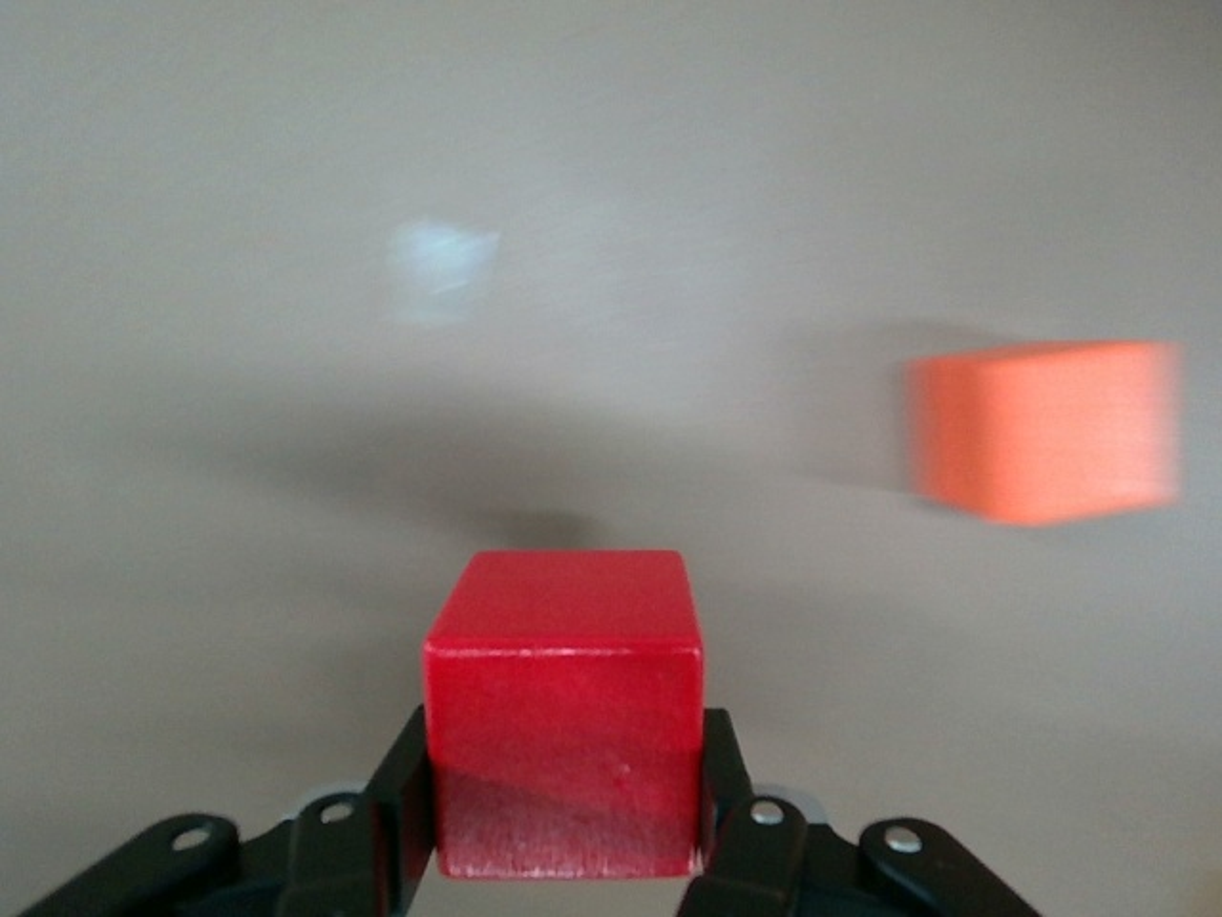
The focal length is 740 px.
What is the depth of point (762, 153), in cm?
22.4
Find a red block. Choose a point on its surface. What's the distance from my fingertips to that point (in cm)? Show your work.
Where the fingertips would meet: at (570, 746), depth ≈ 16.4 cm
Red block: at (562, 654), depth ≈ 13.2 cm
Ahead = object depth − fingertip depth = 13.2 − 16.4 = -3.2 cm
Right of the fingertips ≈ 0.1 cm
Down from the fingertips ≈ -2.9 cm
Distance = √(ahead² + right² + down²) = √((-3.2)² + 0.1² + (-2.9)²) = 4.3 cm
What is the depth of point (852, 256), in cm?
23.3
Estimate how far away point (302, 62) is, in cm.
20.6
